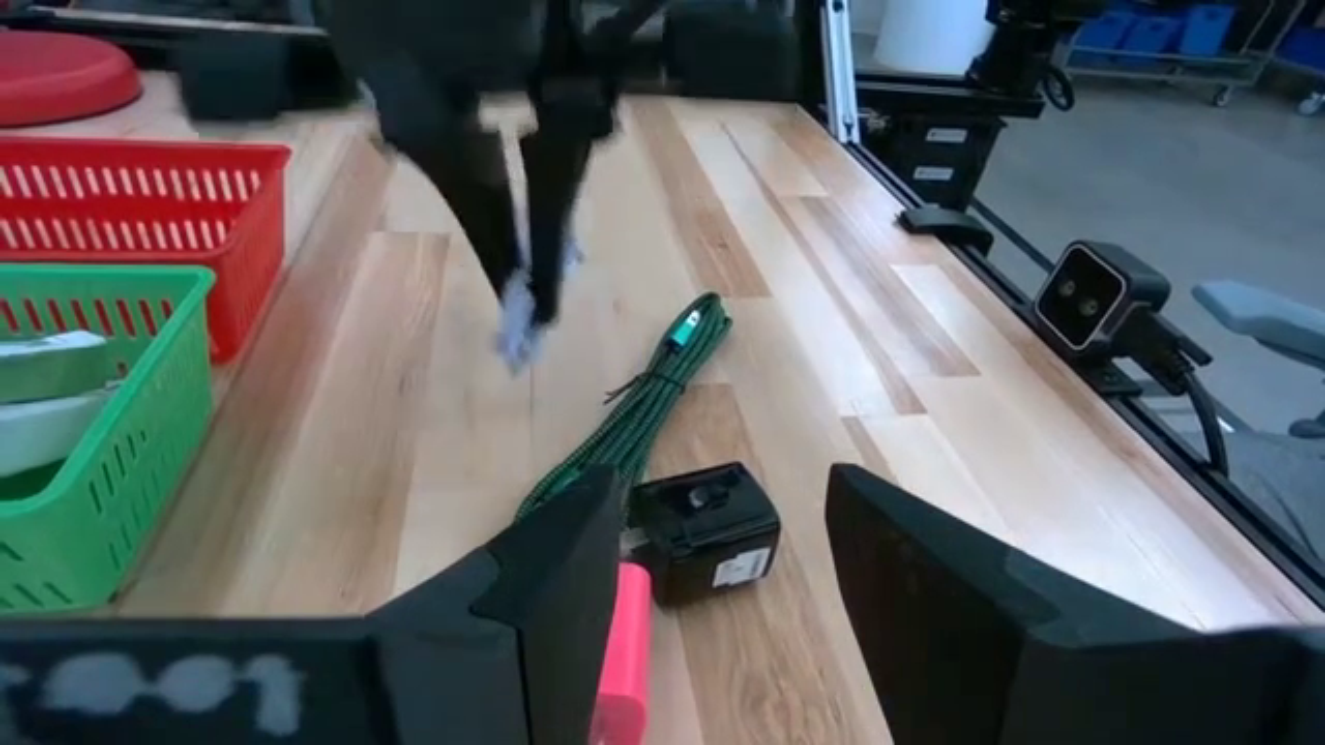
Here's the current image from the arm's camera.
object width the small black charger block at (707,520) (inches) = 1.8
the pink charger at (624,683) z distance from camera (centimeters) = 16.1
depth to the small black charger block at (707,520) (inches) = 8.1
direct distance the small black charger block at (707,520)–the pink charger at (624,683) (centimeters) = 5.9
